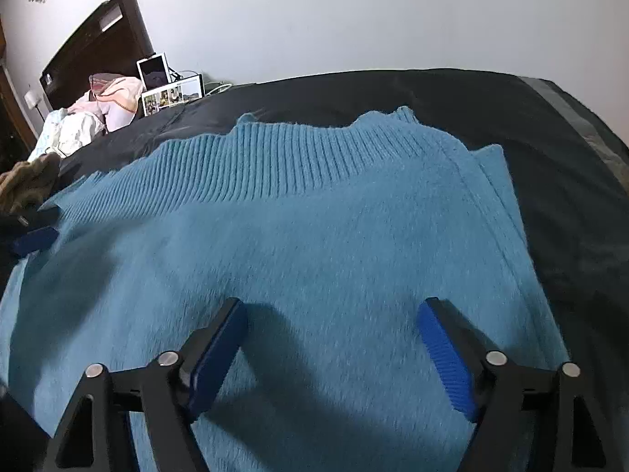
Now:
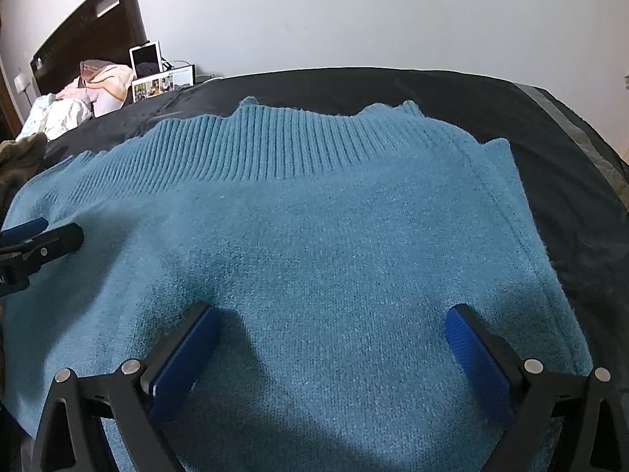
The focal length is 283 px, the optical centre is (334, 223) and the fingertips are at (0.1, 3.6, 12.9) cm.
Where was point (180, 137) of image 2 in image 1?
[181, 158]
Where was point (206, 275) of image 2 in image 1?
[201, 294]
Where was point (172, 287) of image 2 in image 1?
[173, 306]
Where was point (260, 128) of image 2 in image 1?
[255, 146]
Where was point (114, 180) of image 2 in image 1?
[122, 201]
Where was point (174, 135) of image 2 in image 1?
[176, 155]
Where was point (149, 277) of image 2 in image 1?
[152, 299]
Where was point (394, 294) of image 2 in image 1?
[373, 310]
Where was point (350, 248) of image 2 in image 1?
[333, 266]
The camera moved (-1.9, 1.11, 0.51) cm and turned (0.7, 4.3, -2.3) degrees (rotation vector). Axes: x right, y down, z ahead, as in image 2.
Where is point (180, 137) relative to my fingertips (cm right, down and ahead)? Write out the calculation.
In image 1: (181, 158)
Lens distortion: significant, but it mostly cancels in the depth
Corrected for the turn = (181, 158) rotated by (-0.7, -4.3, 2.3) degrees = (156, 152)
Disparity in x = 156 - 180 = -24 px
Pixels from centre = 156 - 334 = -178 px
Depth = (focal length · move right - pixels from centre · move ahead) / disparity = (283 · (-1.9) - (-178) · 0.51) / (-24) = (-537.7 - (-90.78)) / (-24) = -446.92 / (-24) = 18.6 cm
Right of the camera ≈ -11.8 cm
Down from the camera ≈ -6.6 cm
From the fingertips = (right, down, depth) - fingertips = (-11.8, -6.6, 18.6) - (0.1, 3.6, 12.9) = (-11.9, -10.2, 5.7) cm
Between the fingers? no
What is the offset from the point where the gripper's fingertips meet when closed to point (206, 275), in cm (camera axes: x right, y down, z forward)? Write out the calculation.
In image 1: (201, 294)
Lens distortion: too large to triangulate
Estimated depth ≈ 12.2 cm
Right of the camera ≈ -6.0 cm
Down from the camera ≈ 2.4 cm
From the fingertips = (right, down, depth) - fingertips = (-6.0, 2.4, 12.2) - (0.1, 3.6, 12.9) = (-6.1, -1.2, -0.7) cm
Between the fingers? no
